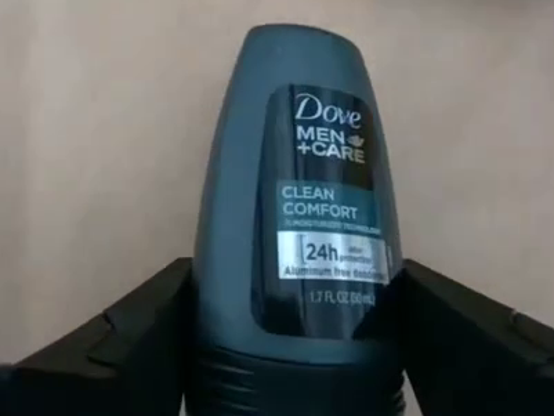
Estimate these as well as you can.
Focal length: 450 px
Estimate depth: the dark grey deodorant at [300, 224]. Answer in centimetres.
Roughly 8.5 centimetres.
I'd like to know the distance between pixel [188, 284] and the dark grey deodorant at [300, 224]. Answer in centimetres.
Roughly 2.7 centimetres.
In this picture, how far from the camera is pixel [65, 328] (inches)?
Roughly 5.2 inches.
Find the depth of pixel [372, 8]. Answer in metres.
Roughly 0.149 metres.
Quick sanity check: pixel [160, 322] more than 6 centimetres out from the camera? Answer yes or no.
Yes.
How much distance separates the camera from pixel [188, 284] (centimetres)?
Roughly 9.2 centimetres.
